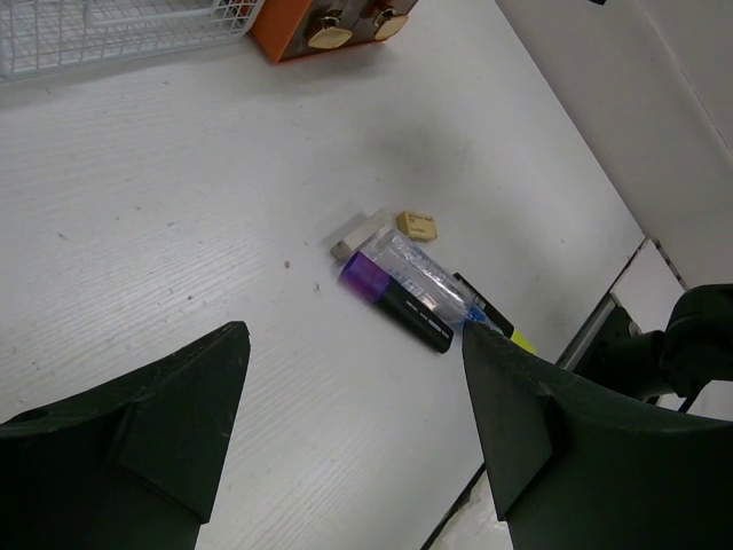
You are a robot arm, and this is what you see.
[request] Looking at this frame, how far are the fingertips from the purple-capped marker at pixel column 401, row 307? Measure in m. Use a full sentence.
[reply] The distance from the fingertips to the purple-capped marker at pixel column 401, row 307 is 0.191 meters.
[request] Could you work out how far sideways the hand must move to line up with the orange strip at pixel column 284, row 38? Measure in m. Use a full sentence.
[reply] The TCP must translate sideways to align with the orange strip at pixel column 284, row 38, by 0.060 meters to the left.
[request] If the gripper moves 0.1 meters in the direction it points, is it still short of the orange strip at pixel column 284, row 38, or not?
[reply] yes
